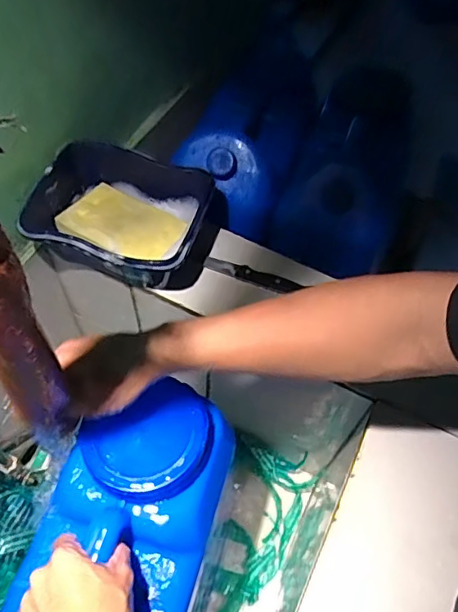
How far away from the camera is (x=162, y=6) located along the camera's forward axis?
79.2cm

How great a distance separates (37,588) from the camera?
0.399 m

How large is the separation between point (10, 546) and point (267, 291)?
527 millimetres

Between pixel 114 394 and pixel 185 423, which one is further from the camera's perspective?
pixel 185 423

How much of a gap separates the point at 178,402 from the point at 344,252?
0.387 metres

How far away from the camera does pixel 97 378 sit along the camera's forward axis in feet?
1.426

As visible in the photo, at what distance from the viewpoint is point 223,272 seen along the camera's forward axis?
2.205 ft

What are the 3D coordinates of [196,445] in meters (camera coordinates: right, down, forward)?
(-0.031, 0.133, 0.495)

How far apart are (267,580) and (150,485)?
42.1cm

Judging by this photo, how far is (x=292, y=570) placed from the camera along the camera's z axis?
795mm

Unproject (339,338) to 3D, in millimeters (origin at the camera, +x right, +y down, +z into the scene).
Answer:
(83, 25, 389)

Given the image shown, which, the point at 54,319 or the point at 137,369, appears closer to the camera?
the point at 137,369

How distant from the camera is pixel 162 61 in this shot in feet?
2.833

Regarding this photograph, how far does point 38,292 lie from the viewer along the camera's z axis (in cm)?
79.3

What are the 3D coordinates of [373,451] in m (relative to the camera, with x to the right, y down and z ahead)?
(0.157, 0.158, 0.556)

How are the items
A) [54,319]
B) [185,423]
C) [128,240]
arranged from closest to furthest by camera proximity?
[185,423] < [128,240] < [54,319]

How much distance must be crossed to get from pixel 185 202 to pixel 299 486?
1.669 ft

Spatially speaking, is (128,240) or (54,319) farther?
(54,319)

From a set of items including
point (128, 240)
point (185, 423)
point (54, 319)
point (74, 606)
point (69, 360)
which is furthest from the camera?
point (54, 319)

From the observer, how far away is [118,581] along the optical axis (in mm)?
419

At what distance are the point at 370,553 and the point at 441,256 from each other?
2.130 feet

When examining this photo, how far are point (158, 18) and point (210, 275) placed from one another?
1.428ft

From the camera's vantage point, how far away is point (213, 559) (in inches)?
31.54
